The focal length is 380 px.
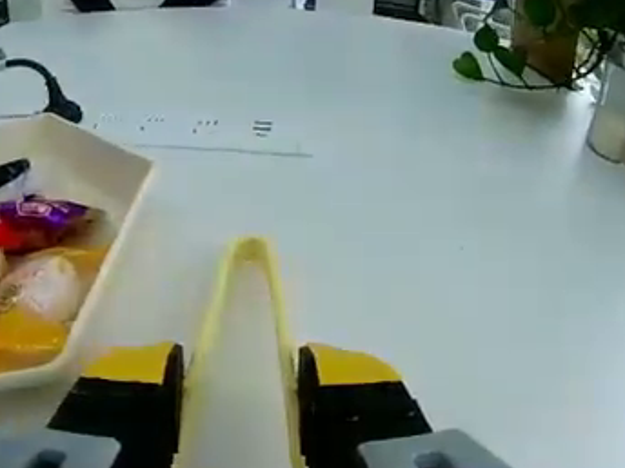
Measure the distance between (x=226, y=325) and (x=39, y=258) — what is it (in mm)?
80

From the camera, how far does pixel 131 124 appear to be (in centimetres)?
26.4

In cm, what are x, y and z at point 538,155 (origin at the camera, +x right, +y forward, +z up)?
(20.9, 29.9, 6.1)

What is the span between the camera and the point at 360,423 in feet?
0.246

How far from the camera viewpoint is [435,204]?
22.8cm

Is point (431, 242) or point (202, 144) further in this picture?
point (202, 144)

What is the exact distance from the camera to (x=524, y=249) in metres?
0.203

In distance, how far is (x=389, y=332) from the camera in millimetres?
156

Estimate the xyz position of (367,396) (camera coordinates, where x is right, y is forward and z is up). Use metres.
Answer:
(0.014, 0.086, -0.039)

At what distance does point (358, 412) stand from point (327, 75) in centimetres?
37.0

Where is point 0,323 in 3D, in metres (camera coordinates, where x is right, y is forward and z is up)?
(-0.102, 0.095, -0.036)

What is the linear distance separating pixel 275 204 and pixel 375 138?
0.371 feet

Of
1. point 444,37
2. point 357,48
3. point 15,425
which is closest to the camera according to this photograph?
point 15,425

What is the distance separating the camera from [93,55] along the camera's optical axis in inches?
15.68

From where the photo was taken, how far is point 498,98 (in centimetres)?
40.0

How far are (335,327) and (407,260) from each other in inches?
2.22

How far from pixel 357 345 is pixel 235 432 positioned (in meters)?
0.059

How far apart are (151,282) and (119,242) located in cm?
3.4

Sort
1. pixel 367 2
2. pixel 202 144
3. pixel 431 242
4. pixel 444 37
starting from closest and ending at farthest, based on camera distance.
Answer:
pixel 431 242
pixel 202 144
pixel 444 37
pixel 367 2

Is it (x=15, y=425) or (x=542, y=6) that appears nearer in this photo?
(x=15, y=425)

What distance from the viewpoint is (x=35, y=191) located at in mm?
170

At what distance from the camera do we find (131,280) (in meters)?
0.157

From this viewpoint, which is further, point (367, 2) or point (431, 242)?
point (367, 2)
